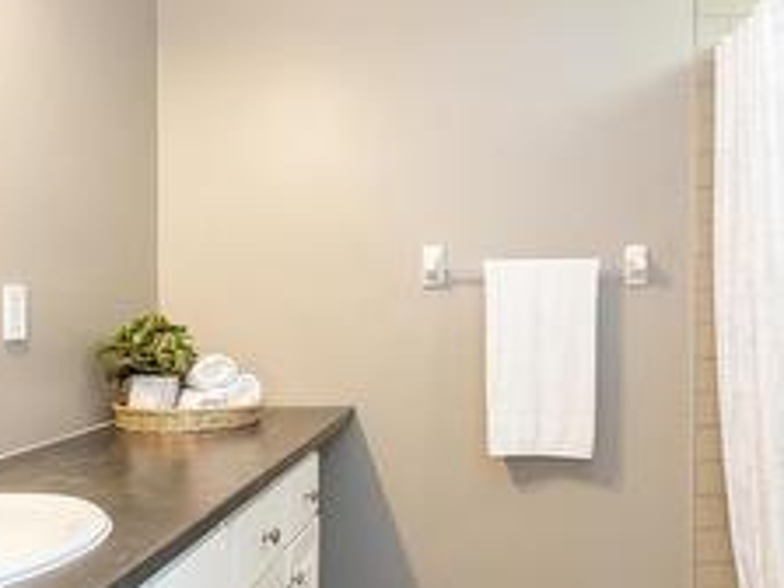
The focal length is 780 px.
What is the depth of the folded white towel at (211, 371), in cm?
202.1
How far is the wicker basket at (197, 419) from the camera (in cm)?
190.3
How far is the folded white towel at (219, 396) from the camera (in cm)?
199.6
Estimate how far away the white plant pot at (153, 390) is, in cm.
194.5
